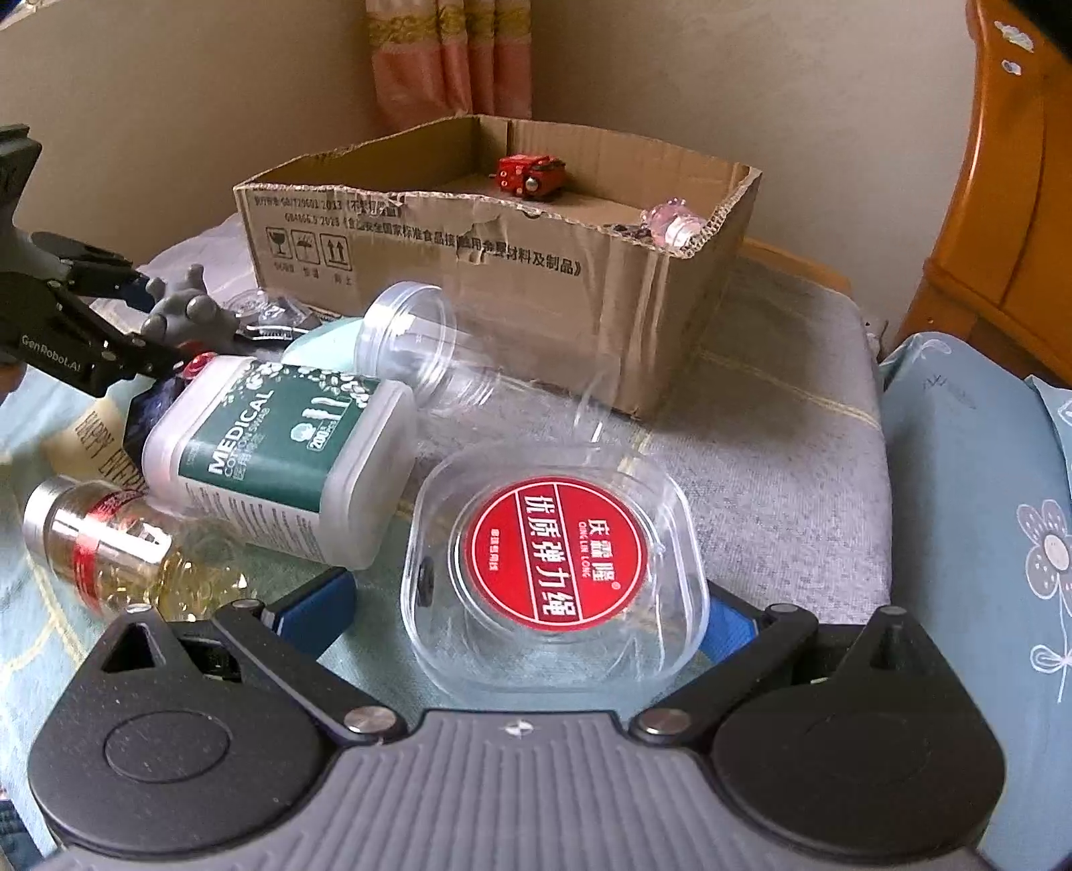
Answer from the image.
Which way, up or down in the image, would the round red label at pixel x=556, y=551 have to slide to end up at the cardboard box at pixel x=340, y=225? up
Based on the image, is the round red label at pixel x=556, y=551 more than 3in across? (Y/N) N
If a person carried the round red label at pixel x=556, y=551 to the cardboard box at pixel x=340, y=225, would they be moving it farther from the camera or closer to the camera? farther
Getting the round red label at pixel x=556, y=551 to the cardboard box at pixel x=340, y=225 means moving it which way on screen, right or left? left
